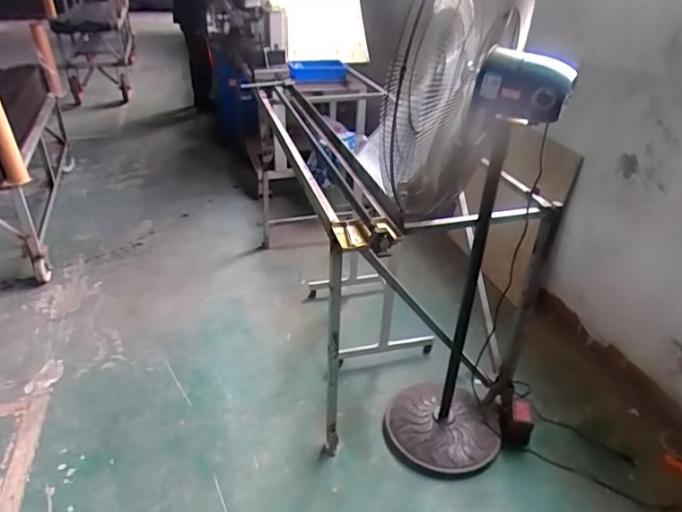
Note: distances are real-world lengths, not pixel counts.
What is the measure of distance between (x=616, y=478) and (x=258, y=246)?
1.921m

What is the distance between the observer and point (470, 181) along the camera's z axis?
58.70 inches

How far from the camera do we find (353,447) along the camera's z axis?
178.2cm

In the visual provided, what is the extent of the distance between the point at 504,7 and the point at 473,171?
1.454ft

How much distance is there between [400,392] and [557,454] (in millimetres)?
581

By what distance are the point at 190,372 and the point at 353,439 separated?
0.719 metres

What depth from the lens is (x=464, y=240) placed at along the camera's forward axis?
94.30 inches

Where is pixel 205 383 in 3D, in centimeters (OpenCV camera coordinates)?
(-53.6, 50.4, 203.1)

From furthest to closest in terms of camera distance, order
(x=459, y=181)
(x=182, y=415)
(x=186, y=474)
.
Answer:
1. (x=182, y=415)
2. (x=186, y=474)
3. (x=459, y=181)

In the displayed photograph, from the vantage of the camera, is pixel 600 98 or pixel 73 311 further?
pixel 73 311

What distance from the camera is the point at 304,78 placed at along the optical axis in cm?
267.9

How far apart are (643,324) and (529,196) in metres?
0.902

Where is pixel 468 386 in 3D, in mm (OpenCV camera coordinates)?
(487, 498, 1952)

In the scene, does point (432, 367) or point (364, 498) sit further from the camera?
point (432, 367)

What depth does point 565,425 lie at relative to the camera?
1.872 m

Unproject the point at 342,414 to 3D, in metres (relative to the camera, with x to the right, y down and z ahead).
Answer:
(0.005, 0.599, 1.937)

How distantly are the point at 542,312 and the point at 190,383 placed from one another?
1591mm

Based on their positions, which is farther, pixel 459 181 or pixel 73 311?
pixel 73 311

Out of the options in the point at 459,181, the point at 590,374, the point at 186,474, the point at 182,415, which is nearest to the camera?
the point at 459,181

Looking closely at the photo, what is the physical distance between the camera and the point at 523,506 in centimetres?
162.1

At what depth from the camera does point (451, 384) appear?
5.955ft

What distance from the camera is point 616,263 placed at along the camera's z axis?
2.024 meters

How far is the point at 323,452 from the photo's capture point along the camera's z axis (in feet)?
5.730
